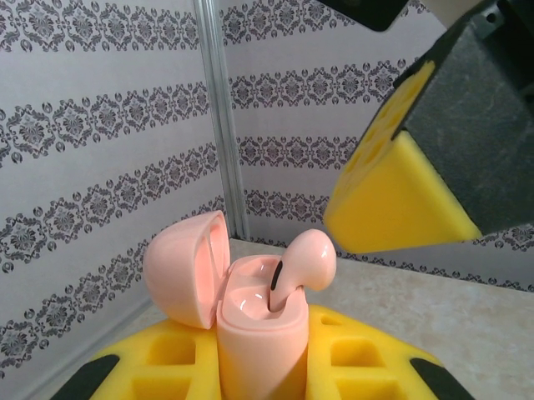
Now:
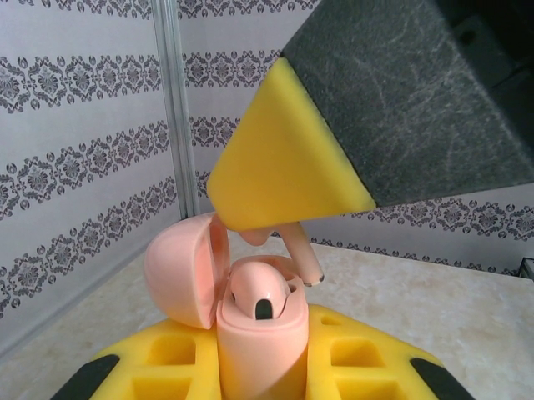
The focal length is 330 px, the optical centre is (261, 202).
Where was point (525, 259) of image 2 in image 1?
out of view
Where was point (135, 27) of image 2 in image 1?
[184, 58]
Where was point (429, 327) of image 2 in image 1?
[495, 363]
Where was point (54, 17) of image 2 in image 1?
[112, 59]
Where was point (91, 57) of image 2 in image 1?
[144, 90]
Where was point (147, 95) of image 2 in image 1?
[196, 119]
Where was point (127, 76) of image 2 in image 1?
[177, 104]
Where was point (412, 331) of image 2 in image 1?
[475, 366]
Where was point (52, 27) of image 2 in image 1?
[111, 68]
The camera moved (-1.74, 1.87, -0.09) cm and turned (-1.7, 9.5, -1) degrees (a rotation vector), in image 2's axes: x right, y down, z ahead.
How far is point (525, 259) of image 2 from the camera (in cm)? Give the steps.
Same point in image 1: out of view, so can't triangulate
Depth by eye: about 60.8 cm
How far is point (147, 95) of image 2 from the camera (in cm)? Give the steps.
Same point in image 1: (196, 119)
Lens distortion: small
With the camera's turn undone = (196, 119) rotated by (1.7, -9.5, 1) degrees = (138, 103)
Disparity in x = 138 - 147 = -9 px, too small to triangulate
Depth by eye: about 67.8 cm
